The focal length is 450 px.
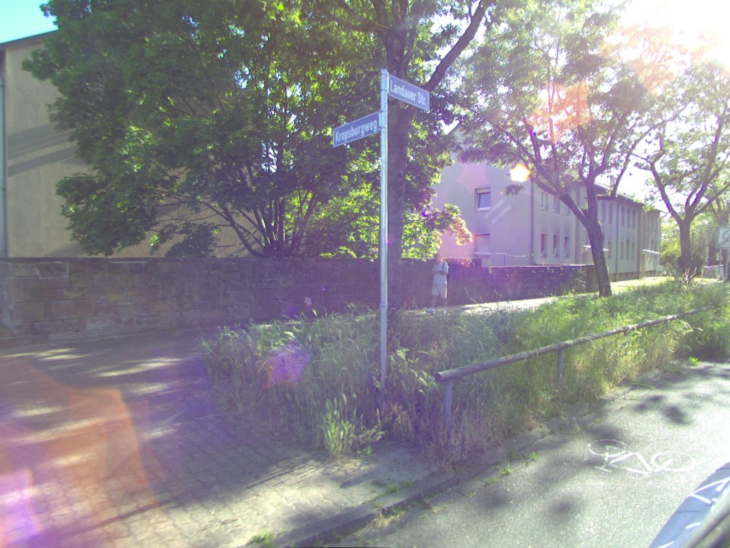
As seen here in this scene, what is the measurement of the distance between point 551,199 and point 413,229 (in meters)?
16.6

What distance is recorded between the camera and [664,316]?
28.3 ft

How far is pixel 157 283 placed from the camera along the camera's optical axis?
857 centimetres

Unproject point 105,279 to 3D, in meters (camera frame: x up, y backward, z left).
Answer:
(-0.09, -7.93, 4.68)

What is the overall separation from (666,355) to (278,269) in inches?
300

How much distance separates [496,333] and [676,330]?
13.8 feet

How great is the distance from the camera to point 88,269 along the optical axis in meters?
7.72

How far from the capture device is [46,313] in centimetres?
734

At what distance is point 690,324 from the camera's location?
8.93 m

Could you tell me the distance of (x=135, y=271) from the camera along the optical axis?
8.26 meters

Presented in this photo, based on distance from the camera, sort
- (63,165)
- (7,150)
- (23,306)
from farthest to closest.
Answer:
(63,165)
(7,150)
(23,306)

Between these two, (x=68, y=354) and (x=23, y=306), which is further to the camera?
(x=23, y=306)

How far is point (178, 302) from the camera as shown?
349 inches

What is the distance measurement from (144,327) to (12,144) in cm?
920

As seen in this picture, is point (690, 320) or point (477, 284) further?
point (477, 284)

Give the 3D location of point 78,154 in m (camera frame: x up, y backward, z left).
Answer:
(3.45, -13.10, 8.58)

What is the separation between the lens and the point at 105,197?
406 inches

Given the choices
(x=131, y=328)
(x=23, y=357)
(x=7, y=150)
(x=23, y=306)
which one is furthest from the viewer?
(x=7, y=150)

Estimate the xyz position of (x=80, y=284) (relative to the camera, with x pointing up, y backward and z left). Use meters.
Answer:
(-0.17, -7.67, 4.97)

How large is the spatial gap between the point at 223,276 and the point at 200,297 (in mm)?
655

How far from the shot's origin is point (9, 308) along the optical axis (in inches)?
295

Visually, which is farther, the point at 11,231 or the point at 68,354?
the point at 11,231

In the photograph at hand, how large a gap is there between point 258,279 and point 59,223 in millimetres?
8478
